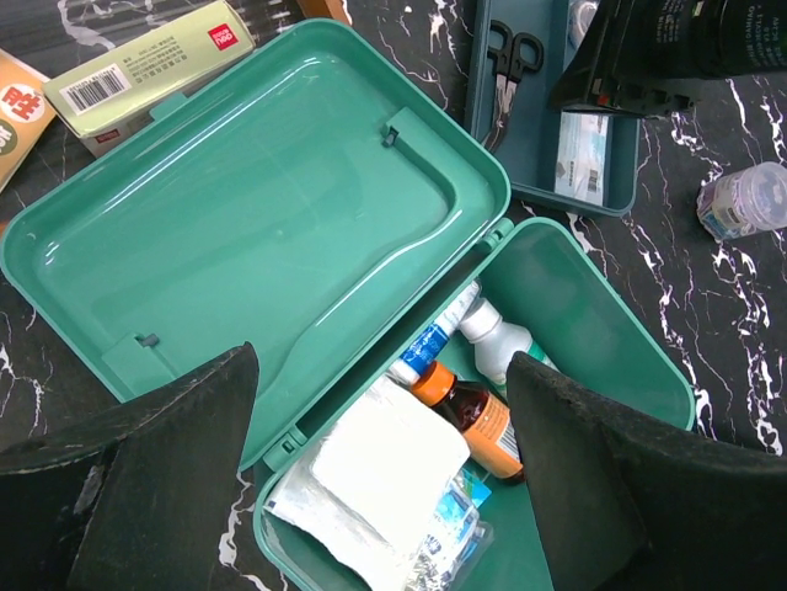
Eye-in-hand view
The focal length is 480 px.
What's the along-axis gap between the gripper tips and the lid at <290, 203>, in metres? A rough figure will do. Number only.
0.12

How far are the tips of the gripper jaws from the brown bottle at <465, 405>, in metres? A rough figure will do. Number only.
0.19

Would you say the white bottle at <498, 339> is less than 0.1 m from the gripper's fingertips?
No

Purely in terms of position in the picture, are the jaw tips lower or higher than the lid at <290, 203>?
Lower

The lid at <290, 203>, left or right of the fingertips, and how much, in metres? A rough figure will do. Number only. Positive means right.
-0.05

